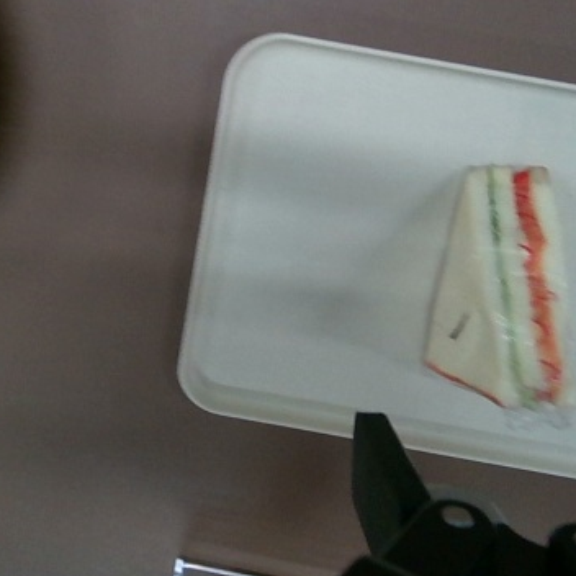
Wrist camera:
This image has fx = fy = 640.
1. wrist cam: the tray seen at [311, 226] above or below the jaws' center line, how far
Measure in inches.
Up: 0.1 inches.
2. how much do we shift the wrist sideways to center the fingers on the tray
Measure in inches.
Right: 2.9 inches.
